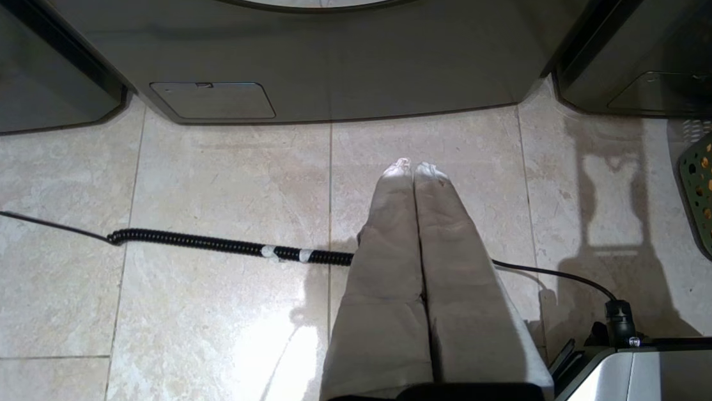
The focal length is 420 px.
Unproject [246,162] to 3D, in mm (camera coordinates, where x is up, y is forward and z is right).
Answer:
(64, 717, -185)

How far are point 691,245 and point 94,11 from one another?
88.9 cm

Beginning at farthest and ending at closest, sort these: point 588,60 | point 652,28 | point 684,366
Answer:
1. point 588,60
2. point 652,28
3. point 684,366

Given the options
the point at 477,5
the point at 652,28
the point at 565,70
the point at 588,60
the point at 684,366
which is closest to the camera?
the point at 684,366

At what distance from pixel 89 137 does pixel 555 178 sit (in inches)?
31.57

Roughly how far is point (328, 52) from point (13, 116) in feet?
1.75

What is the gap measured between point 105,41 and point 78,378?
0.49 metres

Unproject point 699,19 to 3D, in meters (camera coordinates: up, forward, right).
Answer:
(0.216, 0.477, 0.410)

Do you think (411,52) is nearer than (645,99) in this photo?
Yes

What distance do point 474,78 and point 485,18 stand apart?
13.4 centimetres

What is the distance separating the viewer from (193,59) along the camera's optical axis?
0.54 m

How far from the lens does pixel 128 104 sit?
0.75 meters

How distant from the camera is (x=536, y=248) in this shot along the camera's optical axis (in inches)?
25.96

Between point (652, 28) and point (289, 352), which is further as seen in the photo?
point (289, 352)

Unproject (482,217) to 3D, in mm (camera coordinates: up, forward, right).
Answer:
(-27, 679, 208)

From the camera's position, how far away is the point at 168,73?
569mm

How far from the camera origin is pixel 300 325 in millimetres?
645

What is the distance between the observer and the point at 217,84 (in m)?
0.60

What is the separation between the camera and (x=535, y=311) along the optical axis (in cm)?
63.3

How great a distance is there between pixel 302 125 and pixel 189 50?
247mm

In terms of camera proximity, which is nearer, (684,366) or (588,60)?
(684,366)

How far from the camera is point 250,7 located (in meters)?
0.45

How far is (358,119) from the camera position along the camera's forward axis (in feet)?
2.39
